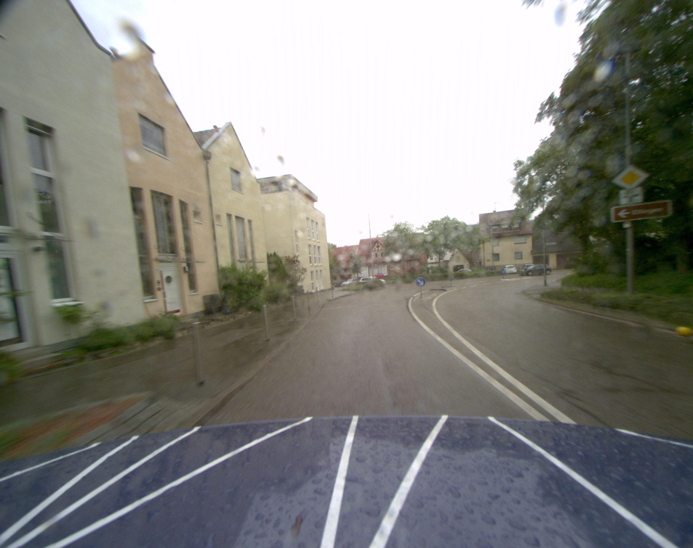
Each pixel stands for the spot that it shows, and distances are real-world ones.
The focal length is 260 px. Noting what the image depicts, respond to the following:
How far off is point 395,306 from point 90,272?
1186 centimetres

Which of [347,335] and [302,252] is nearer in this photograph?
[347,335]

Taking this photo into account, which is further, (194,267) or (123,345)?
(194,267)

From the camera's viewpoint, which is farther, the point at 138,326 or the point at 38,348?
the point at 138,326

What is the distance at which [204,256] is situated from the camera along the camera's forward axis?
12567mm

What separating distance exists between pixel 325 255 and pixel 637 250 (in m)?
26.9

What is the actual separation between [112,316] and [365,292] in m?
19.0

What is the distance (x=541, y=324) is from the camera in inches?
303

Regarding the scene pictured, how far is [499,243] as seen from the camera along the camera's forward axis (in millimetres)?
49263

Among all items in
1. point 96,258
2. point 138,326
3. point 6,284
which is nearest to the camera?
point 6,284

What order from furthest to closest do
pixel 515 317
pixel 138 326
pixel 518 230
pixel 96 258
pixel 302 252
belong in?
pixel 518 230
pixel 302 252
pixel 515 317
pixel 138 326
pixel 96 258

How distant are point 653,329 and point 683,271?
605 centimetres

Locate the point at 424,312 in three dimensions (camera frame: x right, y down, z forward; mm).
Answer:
(3541, 1714, 11608)

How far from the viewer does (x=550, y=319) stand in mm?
8240

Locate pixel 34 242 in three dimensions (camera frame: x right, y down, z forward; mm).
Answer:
(-6608, -657, 5913)

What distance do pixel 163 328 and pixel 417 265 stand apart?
2078 inches

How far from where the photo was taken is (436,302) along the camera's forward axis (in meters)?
14.4

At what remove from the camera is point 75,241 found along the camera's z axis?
6626 mm

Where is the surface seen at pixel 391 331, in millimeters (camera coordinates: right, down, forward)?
(1404, 1761, 7957)

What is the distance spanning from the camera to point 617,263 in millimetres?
12321

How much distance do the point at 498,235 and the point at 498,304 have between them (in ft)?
141

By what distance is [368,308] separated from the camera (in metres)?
13.7

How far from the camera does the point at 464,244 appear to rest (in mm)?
43091
